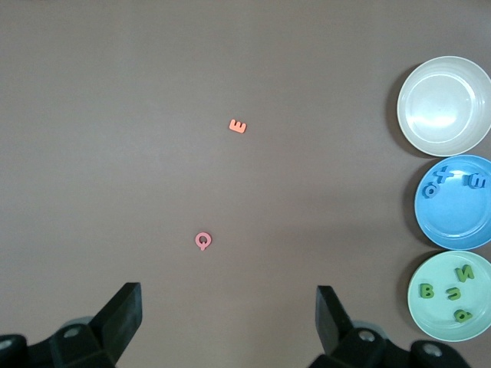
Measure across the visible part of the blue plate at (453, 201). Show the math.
Physical size ≈ 19.4 cm
Edges: (453, 156), (453, 249)
Size in pixels = 249 - 156 = 93 px
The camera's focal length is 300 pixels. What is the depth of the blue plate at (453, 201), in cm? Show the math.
Distance from the camera = focal length * physical size / size in pixels = 300 * 19.4 / 93 = 62.6 cm
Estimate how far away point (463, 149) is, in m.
0.599
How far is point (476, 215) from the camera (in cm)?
62.4
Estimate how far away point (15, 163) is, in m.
0.627
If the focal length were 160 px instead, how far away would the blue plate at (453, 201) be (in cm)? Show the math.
Distance from the camera = focal length * physical size / size in pixels = 160 * 19.4 / 93 = 33.4 cm
